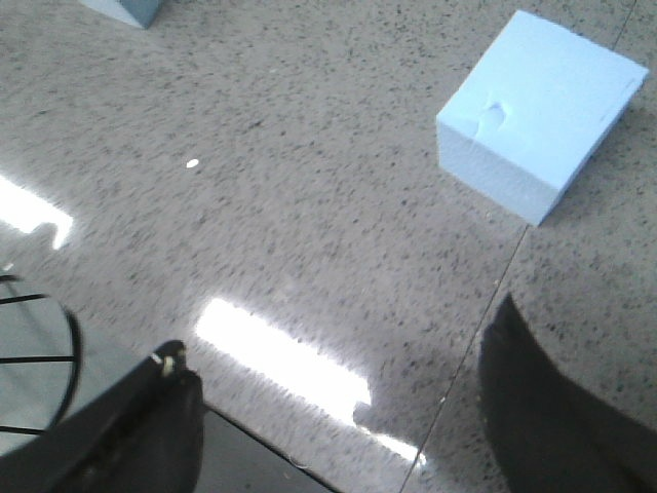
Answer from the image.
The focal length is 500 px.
In camera coordinates, the point at <64, 167> has a depth of 33 cm.
Looking through the camera, the point at <586, 192> is about 25 cm away.
From where the picture was taken, the point at <473, 289> is about 26 cm away.
By my estimate, the point at <269, 146> is 30 cm from the camera.
Looking at the point at <301, 327> and the point at <196, 128>, what sits nearer the lens is the point at <301, 327>.
